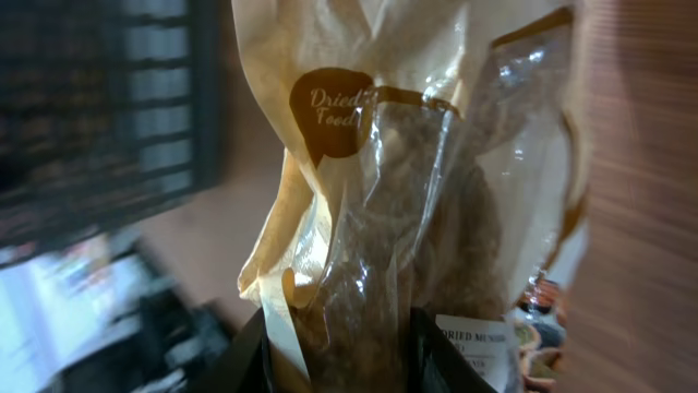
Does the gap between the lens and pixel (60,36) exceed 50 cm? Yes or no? No
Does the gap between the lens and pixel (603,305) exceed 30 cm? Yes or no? No
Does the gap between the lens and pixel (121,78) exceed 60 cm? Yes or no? No
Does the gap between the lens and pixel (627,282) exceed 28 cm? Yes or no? No
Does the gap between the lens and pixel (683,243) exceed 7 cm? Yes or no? Yes
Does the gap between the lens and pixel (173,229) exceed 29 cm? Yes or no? Yes
